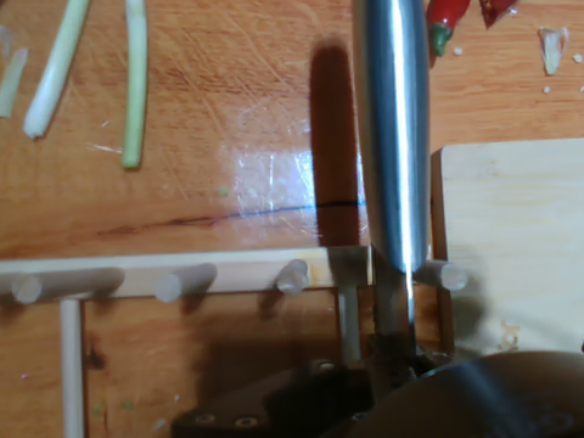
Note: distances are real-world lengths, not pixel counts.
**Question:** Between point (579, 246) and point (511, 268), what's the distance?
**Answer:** 3.5 cm.

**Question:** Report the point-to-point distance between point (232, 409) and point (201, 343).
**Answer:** 16.3 cm.

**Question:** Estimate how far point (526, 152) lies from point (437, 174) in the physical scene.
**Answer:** 4.3 cm.

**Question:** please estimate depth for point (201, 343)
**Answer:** 27.2 cm.

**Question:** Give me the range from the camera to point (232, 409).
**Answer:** 11.4 cm.

